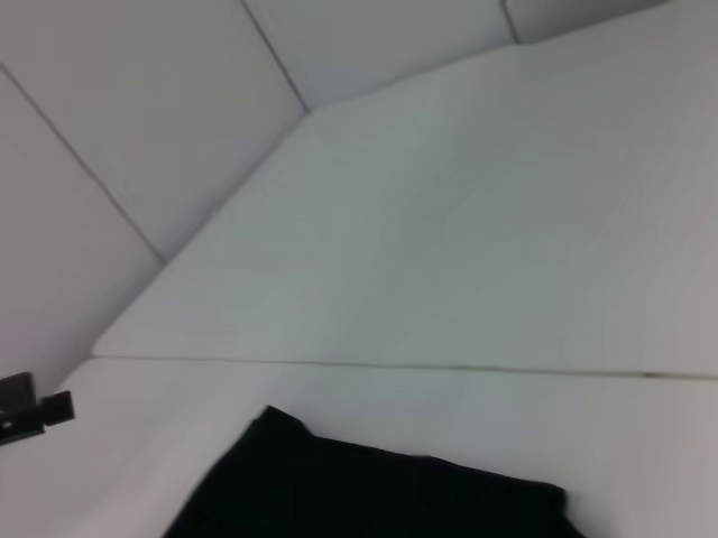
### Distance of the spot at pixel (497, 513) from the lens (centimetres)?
Its depth is about 37.9 centimetres.

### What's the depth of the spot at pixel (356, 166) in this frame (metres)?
The camera is 0.906 metres from the spot at pixel (356, 166).

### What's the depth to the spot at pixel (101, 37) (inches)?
About 36.4 inches from the camera.

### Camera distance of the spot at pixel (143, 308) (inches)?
I'd say 35.2 inches.

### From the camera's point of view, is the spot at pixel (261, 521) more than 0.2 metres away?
yes

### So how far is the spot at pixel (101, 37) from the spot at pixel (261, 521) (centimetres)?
Just about 72.6 centimetres.

